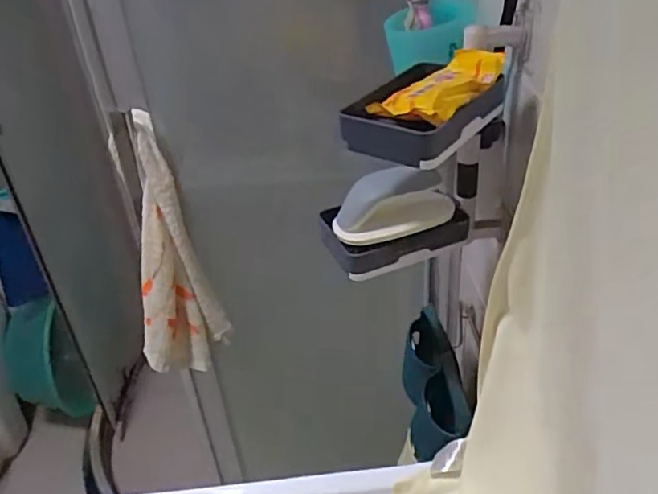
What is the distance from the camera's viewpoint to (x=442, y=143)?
0.420m

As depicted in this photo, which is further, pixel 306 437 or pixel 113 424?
pixel 113 424

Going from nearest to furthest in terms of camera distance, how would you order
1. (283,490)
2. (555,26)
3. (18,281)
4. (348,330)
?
(555,26)
(283,490)
(348,330)
(18,281)

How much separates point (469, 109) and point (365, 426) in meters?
0.892

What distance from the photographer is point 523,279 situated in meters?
0.466

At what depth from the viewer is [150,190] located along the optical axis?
742mm

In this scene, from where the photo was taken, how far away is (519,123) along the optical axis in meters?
0.550

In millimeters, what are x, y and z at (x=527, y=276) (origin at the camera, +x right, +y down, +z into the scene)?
(155, 23, 462)

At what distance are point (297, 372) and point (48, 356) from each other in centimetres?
73.1

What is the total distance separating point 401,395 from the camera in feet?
3.798

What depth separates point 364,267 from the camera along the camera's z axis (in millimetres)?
533

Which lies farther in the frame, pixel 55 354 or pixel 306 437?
pixel 55 354

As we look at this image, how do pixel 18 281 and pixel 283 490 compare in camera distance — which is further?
pixel 18 281

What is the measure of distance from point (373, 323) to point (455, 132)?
71.5 cm

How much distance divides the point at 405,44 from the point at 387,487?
0.434 metres

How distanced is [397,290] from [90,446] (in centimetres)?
102.0

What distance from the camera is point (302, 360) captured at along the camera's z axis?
1206mm

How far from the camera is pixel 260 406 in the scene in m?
1.258

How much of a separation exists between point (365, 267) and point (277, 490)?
0.244 m

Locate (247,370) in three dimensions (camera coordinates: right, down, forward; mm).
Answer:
(-166, 253, 1244)

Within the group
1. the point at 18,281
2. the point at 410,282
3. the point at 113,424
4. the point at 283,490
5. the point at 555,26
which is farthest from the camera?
the point at 113,424

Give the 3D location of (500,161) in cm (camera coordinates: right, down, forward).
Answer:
(17.1, -8.5, 59.3)

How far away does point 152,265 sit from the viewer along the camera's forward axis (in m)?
0.786
